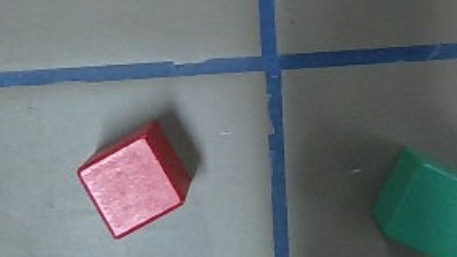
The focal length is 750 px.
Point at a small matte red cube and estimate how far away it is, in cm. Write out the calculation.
Position in the image: (136, 180)
Opposite edges: (115, 144), (157, 217)
Size in the image = sqrt((157 - 115)^2 + (217 - 144)^2) = 84 px
Real size ≈ 4.9 cm
Distance from the camera = focal length * real size / size in the image = 750 * 4.9 / 84 = 43.8 cm
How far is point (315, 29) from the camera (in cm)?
47.1
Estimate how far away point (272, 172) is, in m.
0.485
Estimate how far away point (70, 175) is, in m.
0.489
